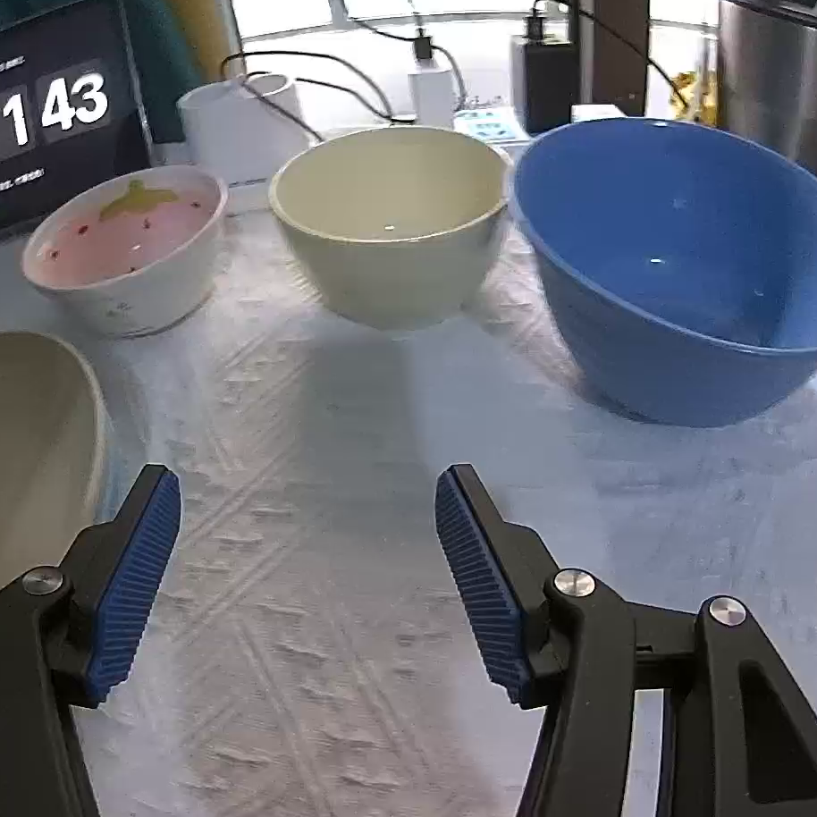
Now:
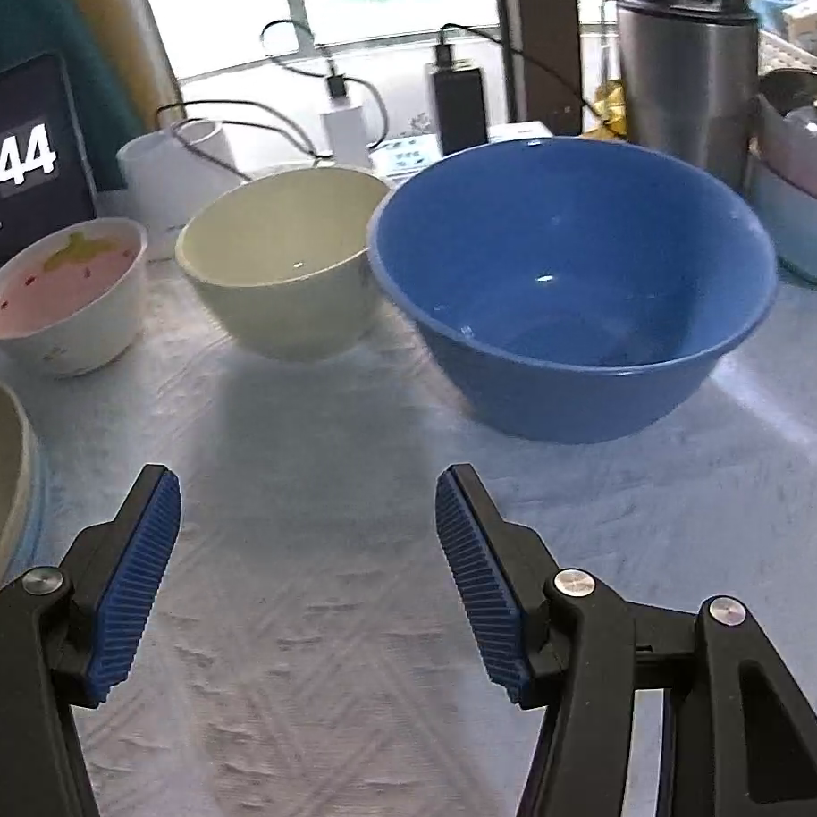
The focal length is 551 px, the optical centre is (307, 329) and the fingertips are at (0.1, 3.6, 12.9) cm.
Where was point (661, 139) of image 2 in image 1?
[759, 135]
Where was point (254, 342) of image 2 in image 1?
[347, 306]
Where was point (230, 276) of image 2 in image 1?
[334, 229]
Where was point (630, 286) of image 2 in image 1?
[733, 277]
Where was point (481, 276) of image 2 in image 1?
[595, 252]
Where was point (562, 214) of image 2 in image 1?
[683, 197]
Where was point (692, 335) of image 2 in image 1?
[793, 329]
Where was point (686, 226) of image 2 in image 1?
[793, 223]
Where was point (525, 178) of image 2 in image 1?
[649, 157]
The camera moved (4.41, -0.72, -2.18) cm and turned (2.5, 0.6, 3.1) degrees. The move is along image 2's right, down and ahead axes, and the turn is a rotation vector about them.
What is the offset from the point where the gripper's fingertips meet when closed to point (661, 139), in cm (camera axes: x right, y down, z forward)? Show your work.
In image 1: (759, 135)
Lens distortion: too large to triangulate
Depth ≈ 24.0 cm
Right of the camera ≈ 19.2 cm
Down from the camera ≈ -10.2 cm
Offset = (right, down, depth) - fingertips = (19.2, -10.2, 24.0) - (0.1, 3.6, 12.9) = (19.1, -13.8, 11.1) cm
Between the fingers? no
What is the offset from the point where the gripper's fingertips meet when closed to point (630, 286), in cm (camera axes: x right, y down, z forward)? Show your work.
In image 1: (733, 277)
Lens distortion: too large to triangulate
Depth ≈ 24.2 cm
Right of the camera ≈ 16.2 cm
Down from the camera ≈ -2.1 cm
Offset = (right, down, depth) - fingertips = (16.2, -2.1, 24.2) - (0.1, 3.6, 12.9) = (16.1, -5.7, 11.3) cm
Between the fingers? no
